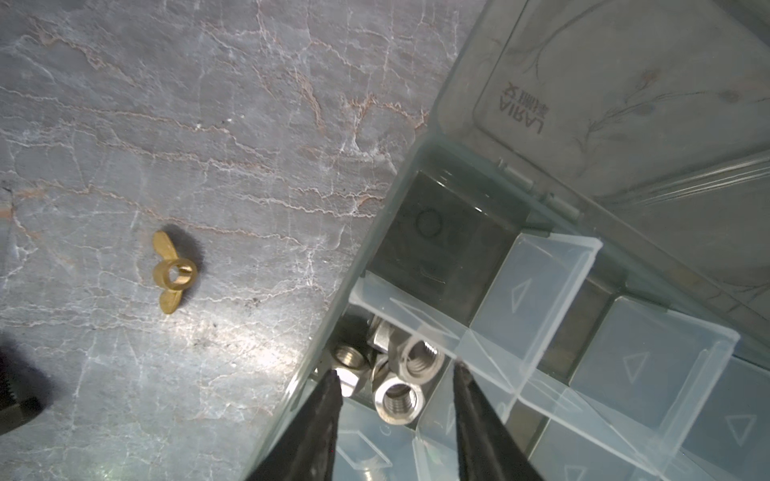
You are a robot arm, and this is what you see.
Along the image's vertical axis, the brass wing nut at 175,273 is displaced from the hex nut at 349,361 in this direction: up.
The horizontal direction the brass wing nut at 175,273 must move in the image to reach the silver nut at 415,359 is right.
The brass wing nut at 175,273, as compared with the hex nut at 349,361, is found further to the left in the image.
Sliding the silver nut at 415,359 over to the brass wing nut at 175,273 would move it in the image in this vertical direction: up.
